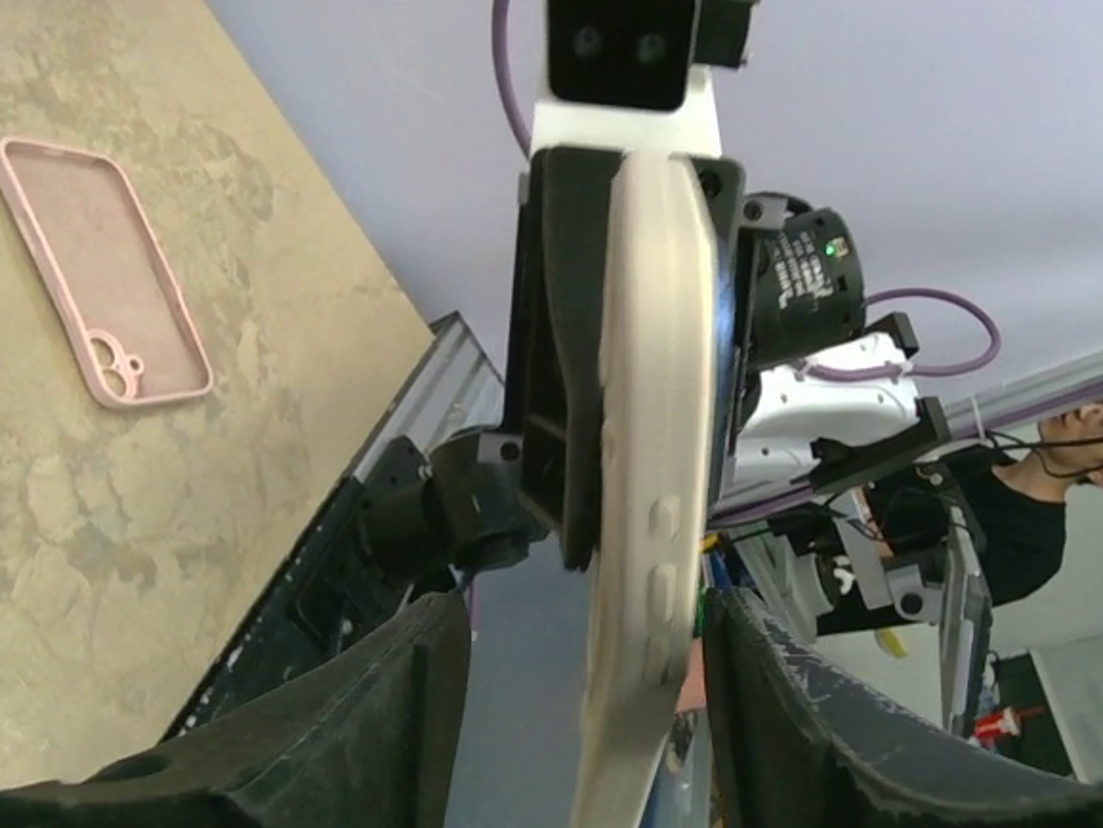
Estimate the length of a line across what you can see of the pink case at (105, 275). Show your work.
Actual size ≈ 15.4 cm
Edge pixels: (47, 143), (162, 403)
Size in pixels = √((162 − 47)² + (403 − 143)²) = 284 px
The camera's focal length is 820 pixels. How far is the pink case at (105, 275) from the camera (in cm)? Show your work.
Distance = focal length × actual size ÷ size in pixels = 820 × 15.4 ÷ 284 = 44.5 cm
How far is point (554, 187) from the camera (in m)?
0.222
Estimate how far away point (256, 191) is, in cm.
60.5
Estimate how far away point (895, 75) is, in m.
0.624
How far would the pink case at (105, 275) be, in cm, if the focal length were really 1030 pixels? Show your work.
Distance = focal length × actual size ÷ size in pixels = 1030 × 15.4 ÷ 284 = 55.9 cm
